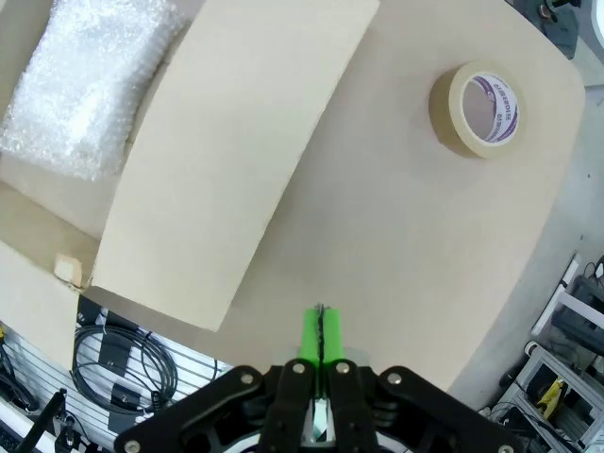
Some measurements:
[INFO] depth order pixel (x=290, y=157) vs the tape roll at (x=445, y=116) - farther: The tape roll at (x=445, y=116)
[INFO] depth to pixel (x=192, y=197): 25.4 centimeters
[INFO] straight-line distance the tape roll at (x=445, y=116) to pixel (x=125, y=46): 32.4 centimeters
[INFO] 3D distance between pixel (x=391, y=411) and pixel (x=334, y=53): 24.7 centimeters
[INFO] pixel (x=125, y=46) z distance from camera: 24.9 centimeters
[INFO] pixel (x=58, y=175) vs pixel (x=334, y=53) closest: Pixel (x=334, y=53)
